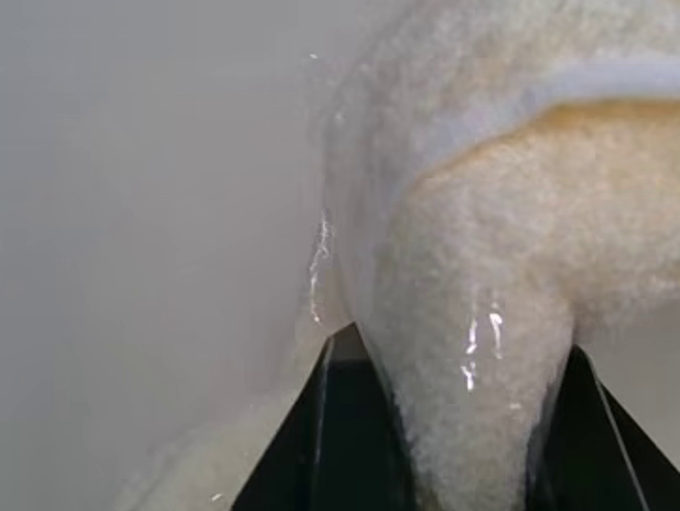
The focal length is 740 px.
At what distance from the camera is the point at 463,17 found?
0.255 feet

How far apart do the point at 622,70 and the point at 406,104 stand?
0.84 inches

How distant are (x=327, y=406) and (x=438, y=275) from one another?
0.58 inches

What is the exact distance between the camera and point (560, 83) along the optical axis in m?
0.069

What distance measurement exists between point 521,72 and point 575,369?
29mm

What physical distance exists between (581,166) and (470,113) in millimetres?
11

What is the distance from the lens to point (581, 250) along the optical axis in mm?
65

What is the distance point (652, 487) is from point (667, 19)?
0.047 meters

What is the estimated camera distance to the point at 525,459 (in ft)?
0.194

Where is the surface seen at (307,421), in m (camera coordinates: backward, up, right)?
(-0.063, -0.014, -0.003)

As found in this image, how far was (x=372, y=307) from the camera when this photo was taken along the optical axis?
0.227 ft

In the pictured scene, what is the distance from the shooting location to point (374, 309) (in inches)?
2.71

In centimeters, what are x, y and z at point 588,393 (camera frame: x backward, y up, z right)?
(-6.1, -1.2, 2.1)

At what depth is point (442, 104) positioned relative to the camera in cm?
7.2

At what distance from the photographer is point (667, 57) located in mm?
70

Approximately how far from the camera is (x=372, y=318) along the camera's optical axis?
69 mm

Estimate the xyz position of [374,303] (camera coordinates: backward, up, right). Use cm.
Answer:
(-6.9, -0.4, 0.3)
